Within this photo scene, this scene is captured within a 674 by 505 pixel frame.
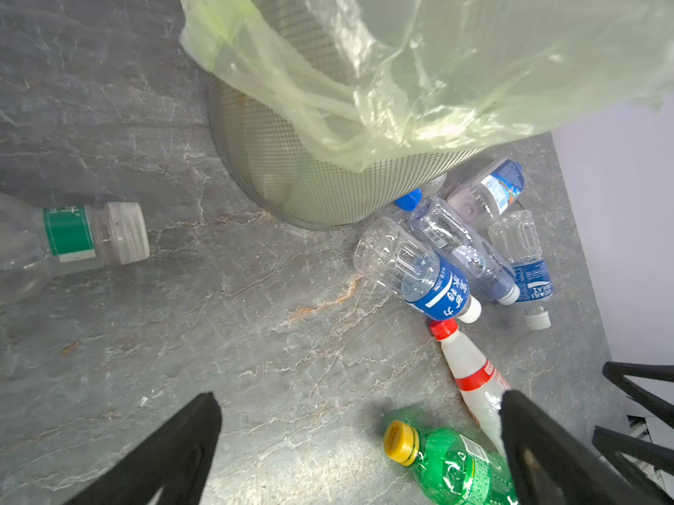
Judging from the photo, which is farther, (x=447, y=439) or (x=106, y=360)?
(x=447, y=439)

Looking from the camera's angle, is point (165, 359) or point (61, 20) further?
point (61, 20)

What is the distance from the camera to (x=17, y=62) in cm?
22.8

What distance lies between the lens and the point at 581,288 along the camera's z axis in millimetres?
552

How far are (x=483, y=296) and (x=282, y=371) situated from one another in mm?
308

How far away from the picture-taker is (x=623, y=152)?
563mm

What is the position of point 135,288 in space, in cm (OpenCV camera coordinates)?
(-15.3, 2.5, 22.8)

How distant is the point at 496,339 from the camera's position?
398mm

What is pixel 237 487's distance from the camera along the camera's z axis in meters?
0.226

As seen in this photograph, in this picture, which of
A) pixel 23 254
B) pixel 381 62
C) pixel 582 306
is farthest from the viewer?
pixel 582 306

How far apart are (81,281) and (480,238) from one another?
0.389 meters

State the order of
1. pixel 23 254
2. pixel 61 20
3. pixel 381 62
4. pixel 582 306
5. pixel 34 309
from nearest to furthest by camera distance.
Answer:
pixel 381 62 → pixel 23 254 → pixel 34 309 → pixel 61 20 → pixel 582 306

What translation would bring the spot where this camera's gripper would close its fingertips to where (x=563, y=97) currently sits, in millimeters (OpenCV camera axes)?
(76, -101, 1)

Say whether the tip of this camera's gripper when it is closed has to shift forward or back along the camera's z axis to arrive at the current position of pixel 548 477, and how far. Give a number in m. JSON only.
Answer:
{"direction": "back", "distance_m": 0.024}

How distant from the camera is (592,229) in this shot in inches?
23.45

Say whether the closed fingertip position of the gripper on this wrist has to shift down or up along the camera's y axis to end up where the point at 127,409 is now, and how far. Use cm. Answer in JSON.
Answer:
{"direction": "down", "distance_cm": 5.3}

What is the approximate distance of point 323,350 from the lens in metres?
0.281

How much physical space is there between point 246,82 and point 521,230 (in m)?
0.402

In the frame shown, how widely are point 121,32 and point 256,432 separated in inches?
13.76

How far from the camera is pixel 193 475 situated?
8.7 cm

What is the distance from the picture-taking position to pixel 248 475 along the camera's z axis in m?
0.231

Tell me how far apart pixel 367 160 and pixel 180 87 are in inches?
9.76

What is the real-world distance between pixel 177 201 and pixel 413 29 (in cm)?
23.5

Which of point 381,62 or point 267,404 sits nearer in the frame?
point 381,62

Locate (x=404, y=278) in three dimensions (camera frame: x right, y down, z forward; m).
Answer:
(0.069, 0.024, 0.281)

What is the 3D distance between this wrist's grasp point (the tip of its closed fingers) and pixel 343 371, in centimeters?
20.0

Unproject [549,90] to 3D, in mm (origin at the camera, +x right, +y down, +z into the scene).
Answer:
(75, -53, 94)
